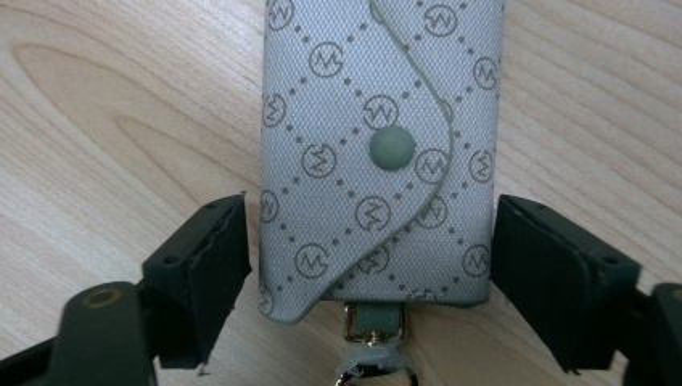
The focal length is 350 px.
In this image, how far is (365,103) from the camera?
8.3 cm

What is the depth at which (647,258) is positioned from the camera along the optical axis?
109 millimetres

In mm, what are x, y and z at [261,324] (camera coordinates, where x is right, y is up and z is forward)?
(-25, -42, 111)

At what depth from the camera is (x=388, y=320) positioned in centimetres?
9.9

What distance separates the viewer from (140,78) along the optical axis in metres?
0.11

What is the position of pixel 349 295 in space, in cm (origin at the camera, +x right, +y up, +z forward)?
(0.2, -2.6, 9.0)

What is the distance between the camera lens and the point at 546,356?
110 mm

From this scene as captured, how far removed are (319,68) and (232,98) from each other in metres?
0.04

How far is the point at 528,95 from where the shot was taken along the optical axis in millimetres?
108

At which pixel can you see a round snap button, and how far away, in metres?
(378, 151), 0.082 metres

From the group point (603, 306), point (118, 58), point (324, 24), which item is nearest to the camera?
point (603, 306)

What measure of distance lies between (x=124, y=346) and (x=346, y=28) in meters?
0.08

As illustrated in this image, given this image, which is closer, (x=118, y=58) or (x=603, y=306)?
(x=603, y=306)

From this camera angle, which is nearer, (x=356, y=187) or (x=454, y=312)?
(x=356, y=187)

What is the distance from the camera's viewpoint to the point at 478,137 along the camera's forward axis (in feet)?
0.29

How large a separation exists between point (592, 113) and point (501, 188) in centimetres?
3.7

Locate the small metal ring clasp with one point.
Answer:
(373,330)

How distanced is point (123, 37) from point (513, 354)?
0.16 metres

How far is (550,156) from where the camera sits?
108 mm
